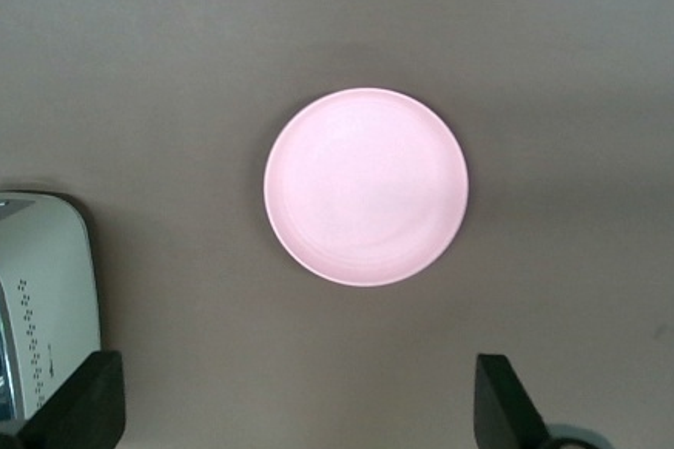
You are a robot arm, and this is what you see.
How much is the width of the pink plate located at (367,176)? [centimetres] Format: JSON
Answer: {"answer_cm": 20.0}
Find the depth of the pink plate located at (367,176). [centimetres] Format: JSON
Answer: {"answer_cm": 60.7}
